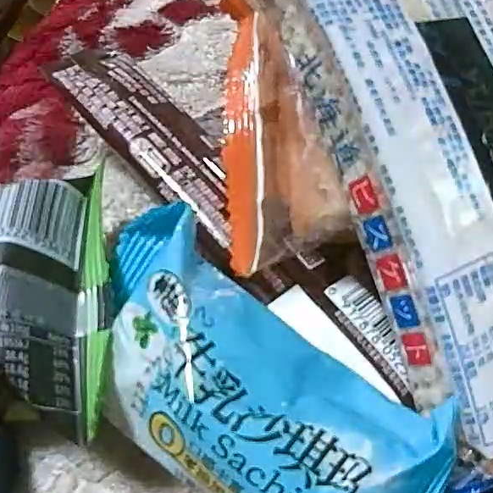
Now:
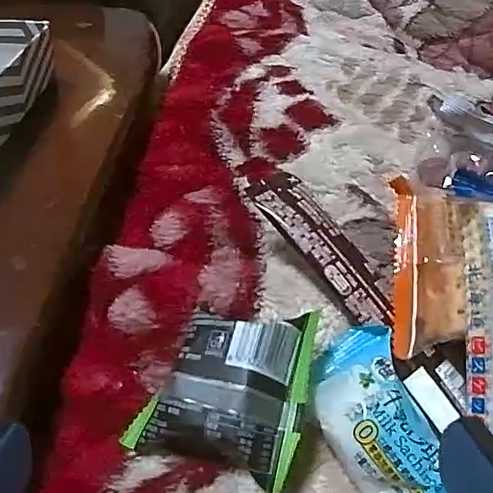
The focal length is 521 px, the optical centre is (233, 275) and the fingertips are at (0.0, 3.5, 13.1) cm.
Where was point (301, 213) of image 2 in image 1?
[110, 81]
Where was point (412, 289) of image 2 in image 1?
[256, 151]
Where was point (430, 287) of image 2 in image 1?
[293, 146]
